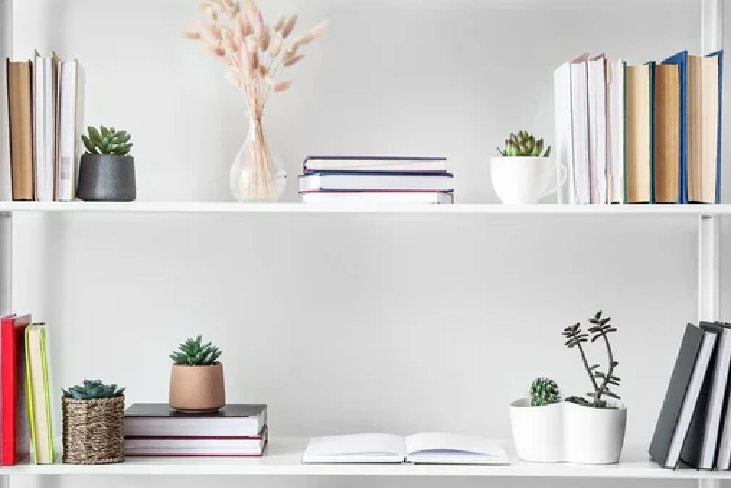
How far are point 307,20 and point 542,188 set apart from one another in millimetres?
594

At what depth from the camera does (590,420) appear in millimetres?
1615

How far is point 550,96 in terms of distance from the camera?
1.92m

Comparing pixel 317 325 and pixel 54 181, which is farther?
pixel 317 325

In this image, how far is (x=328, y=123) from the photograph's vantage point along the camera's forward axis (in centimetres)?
191

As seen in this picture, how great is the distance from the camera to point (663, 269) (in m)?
1.92

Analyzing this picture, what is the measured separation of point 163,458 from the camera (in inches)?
64.5

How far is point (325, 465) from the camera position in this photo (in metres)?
1.61

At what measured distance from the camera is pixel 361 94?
75.4 inches

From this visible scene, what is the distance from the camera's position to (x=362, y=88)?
192 cm

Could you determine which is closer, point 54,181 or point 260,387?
point 54,181

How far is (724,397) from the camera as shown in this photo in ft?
5.13

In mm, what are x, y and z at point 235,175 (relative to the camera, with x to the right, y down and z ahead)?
(-219, -116, 1666)

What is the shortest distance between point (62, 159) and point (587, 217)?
98cm

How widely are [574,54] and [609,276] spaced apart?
43 centimetres

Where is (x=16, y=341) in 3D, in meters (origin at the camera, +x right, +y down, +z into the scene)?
(-0.56, 0.16, 1.57)

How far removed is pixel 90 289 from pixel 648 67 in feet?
3.60

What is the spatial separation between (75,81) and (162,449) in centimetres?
63

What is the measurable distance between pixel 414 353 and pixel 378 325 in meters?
0.09

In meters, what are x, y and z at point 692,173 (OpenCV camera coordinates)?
(0.53, -0.11, 1.61)

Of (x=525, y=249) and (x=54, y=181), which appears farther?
(x=525, y=249)
